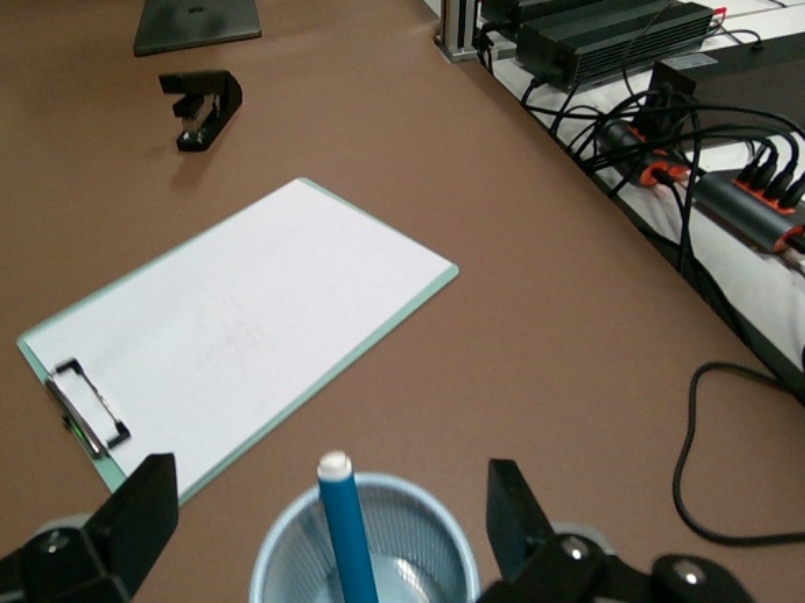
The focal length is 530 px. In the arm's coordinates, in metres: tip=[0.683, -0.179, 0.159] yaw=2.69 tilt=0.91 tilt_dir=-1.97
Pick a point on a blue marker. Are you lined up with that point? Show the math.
Blue marker: at (344, 528)
Where the gripper would land if it went straight down: (360, 560)
Offset right in the picture ≈ -0.005 m
Offset up in the picture ≈ 0.009 m
Picture right, in the arm's axes = (cos(yaw), sin(yaw)) = (cos(2.69), sin(2.69)) = (-0.900, 0.436)
Picture up, in the arm's axes = (-sin(yaw), cos(yaw)) = (-0.436, -0.900)
Move = offset right × picture right + offset up × picture up = -0.005 × (-0.900, 0.436) + 0.009 × (-0.436, -0.900) = (0.001, -0.010) m
Goal = tip + move = (0.683, -0.179) + (0.001, -0.010) = (0.684, -0.189) m
Length of the move = √(0.001² + (-0.010)²) = 0.010 m
Lined up (within 0.02 m)? 0.010 < 0.02, so yes
